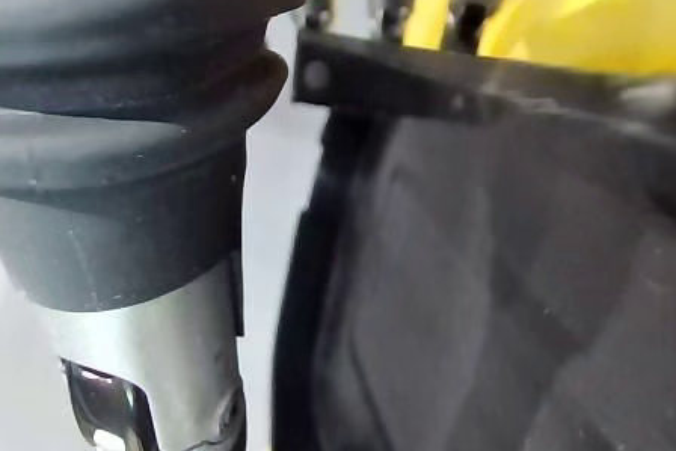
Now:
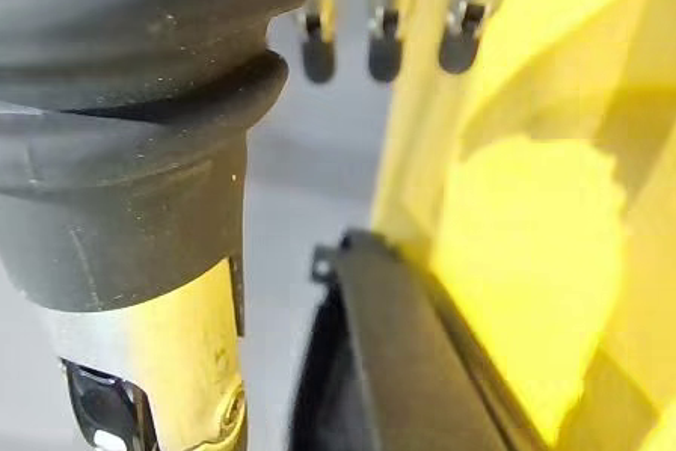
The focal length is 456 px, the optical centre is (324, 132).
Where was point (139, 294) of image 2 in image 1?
on the gripper
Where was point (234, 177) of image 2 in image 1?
on the gripper
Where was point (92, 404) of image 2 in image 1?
on the gripper
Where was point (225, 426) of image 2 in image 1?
on the gripper
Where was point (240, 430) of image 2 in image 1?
on the gripper
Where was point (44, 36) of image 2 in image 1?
on the gripper
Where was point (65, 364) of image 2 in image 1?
on the gripper
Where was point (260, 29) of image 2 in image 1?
on the gripper
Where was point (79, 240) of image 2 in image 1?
on the gripper
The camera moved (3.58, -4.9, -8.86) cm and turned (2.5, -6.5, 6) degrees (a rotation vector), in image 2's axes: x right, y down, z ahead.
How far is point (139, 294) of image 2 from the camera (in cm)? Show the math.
Match in image 1: it moves with the camera, so can't triangulate
Estimated depth: about 7.5 cm
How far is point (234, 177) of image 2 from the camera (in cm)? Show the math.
Match in image 1: it moves with the camera, so can't triangulate
Estimated depth: about 8.1 cm
